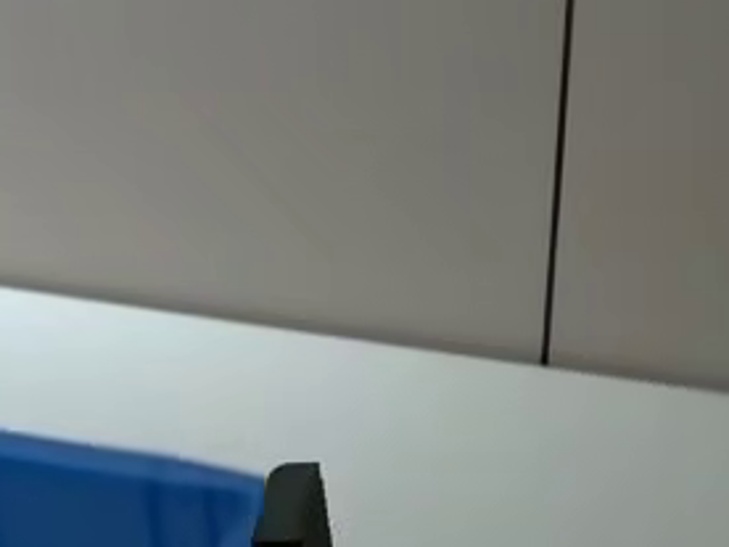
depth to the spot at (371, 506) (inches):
19.8
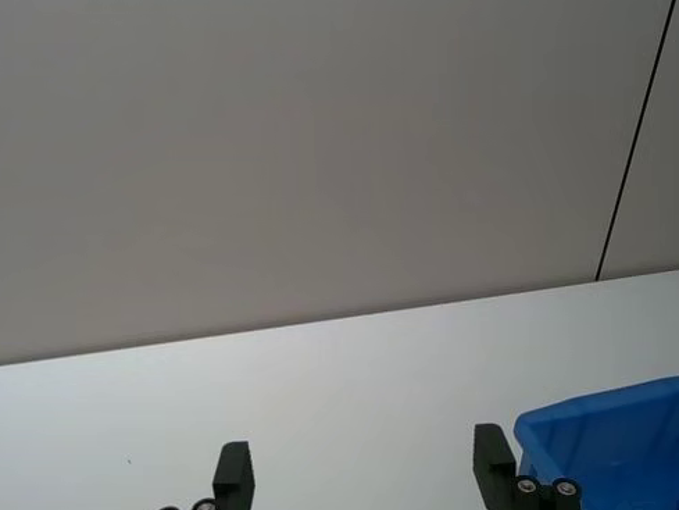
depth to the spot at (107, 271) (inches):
18.9
